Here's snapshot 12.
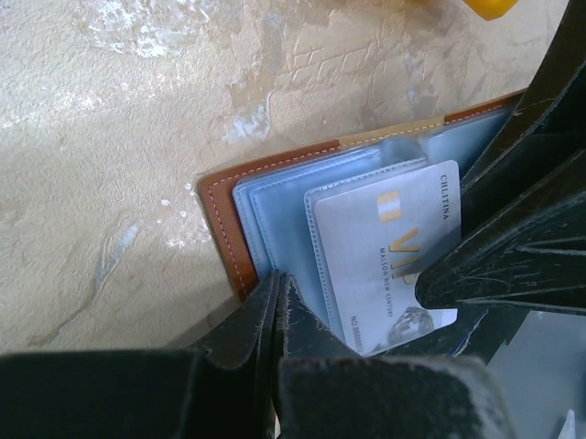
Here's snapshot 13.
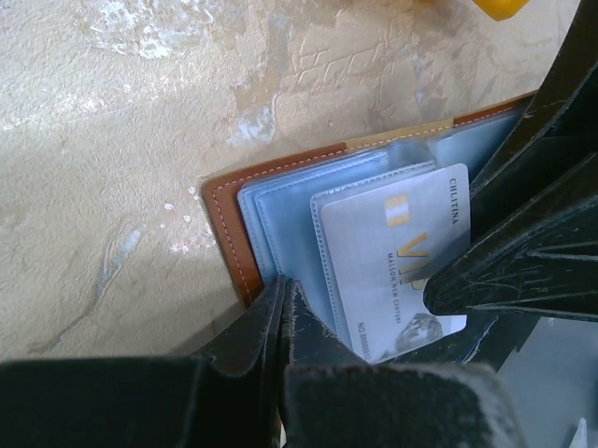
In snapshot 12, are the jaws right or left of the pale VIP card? Left.
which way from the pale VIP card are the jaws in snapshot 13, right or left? Left.
